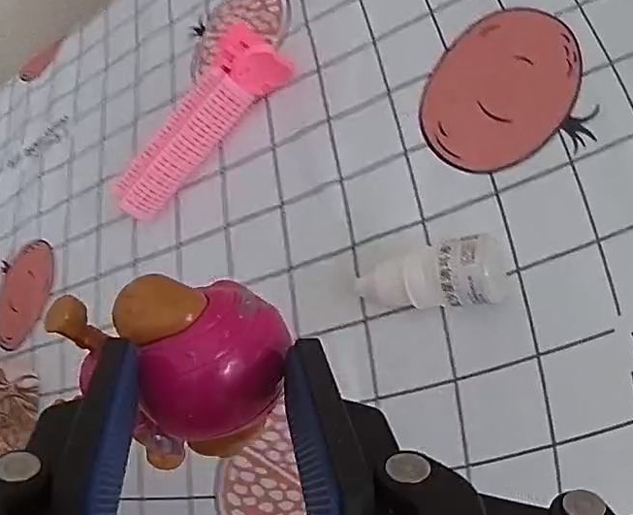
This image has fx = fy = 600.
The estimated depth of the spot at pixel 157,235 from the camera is 0.287 m.
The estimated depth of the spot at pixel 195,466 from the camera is 0.236 m.
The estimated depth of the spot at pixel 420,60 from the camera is 0.235 m.
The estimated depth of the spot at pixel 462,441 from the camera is 0.187 m.
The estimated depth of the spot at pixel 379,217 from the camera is 0.227 m.
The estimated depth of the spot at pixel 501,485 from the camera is 0.176 m.
